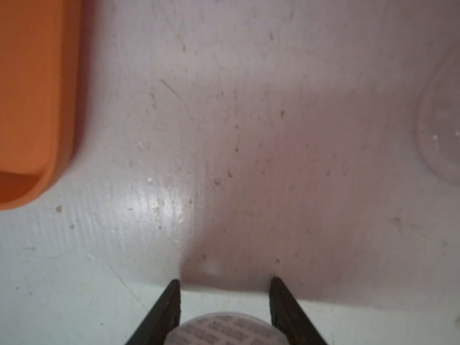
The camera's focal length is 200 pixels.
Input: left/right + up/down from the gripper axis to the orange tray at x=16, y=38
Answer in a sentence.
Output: The alignment correction needed for the orange tray at x=16, y=38 in the gripper's own frame is 70 mm to the left and 97 mm up.
